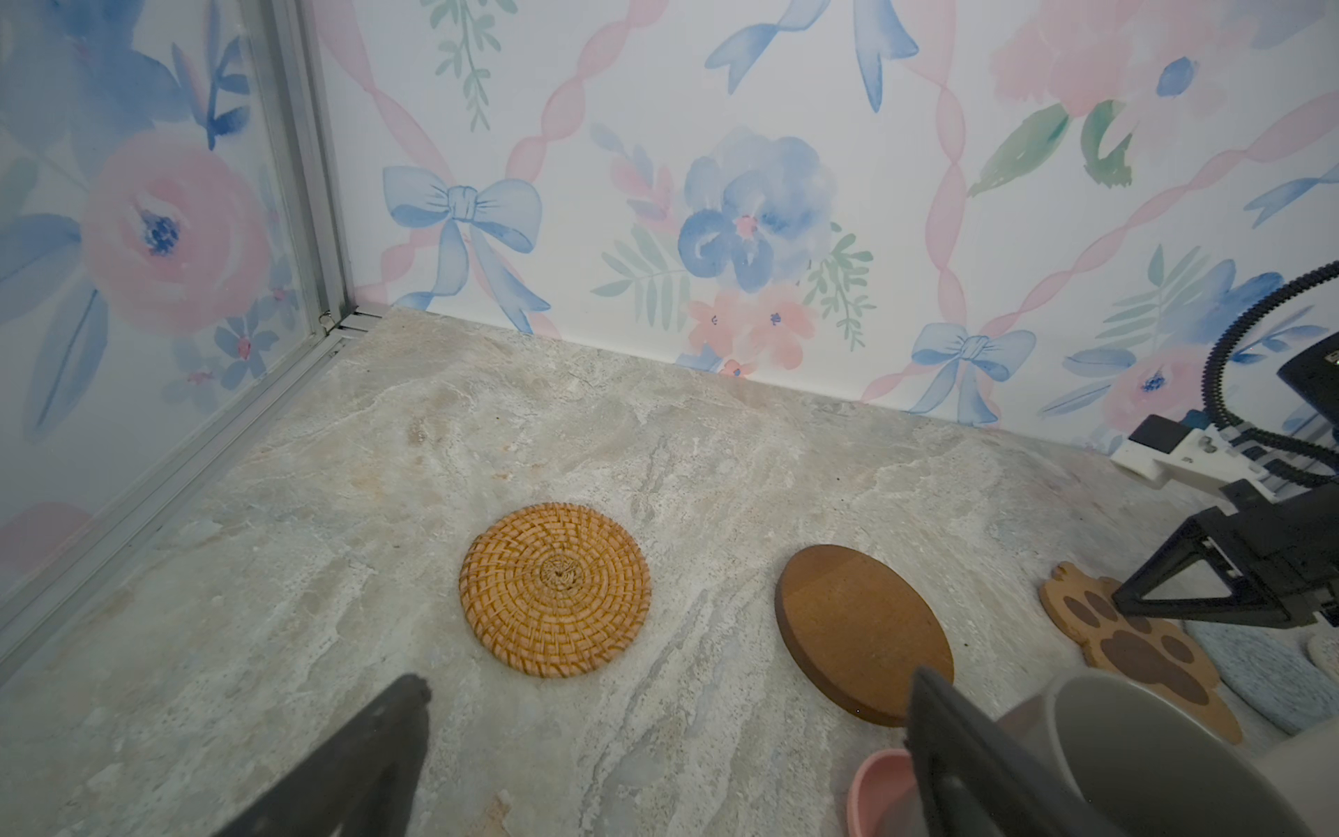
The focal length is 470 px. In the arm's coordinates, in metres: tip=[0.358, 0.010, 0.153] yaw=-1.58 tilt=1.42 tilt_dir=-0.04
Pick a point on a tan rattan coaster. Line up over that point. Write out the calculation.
Tan rattan coaster: pixel (555, 577)
Where the gripper would land: below the image
Gap right in the image ≈ -0.030 m
Gap up in the image ≈ 0.131 m
Image right, in the arm's axes = (cos(yaw), sin(yaw)) = (cos(-1.58), sin(-1.58)) = (-0.009, -1.000)
Image up, in the arm's axes = (-sin(yaw), cos(yaw)) = (1.000, -0.009)
Move = gap right · image right + gap up · image up = -0.030 · (-0.009, -1.000) + 0.131 · (1.000, -0.009) = (0.131, 0.029) m
Target = tip + move = (0.358, 0.010) + (0.131, 0.029) = (0.489, 0.039) m
Length of the move = √(0.131² + 0.029²) = 0.134 m
Lined up to begin with (within 0.02 m)? 0.134 ≥ 0.02, so no
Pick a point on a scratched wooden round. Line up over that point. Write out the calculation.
Scratched wooden round: pixel (862, 629)
Where the gripper would land: below the image
Gap right in the image ≈ 0.157 m
Gap up in the image ≈ 0.118 m
Image right, in the arm's axes = (cos(yaw), sin(yaw)) = (cos(-1.58), sin(-1.58)) = (-0.009, -1.000)
Image up, in the arm's axes = (-sin(yaw), cos(yaw)) = (1.000, -0.009)
Move = gap right · image right + gap up · image up = 0.157 · (-0.009, -1.000) + 0.118 · (1.000, -0.009) = (0.117, -0.158) m
Target = tip + move = (0.358, 0.010) + (0.117, -0.158) = (0.475, -0.148) m
Length of the move = √(0.117² + (-0.158)²) = 0.197 m
Lined up to begin with (within 0.02 m)? 0.197 ≥ 0.02, so no
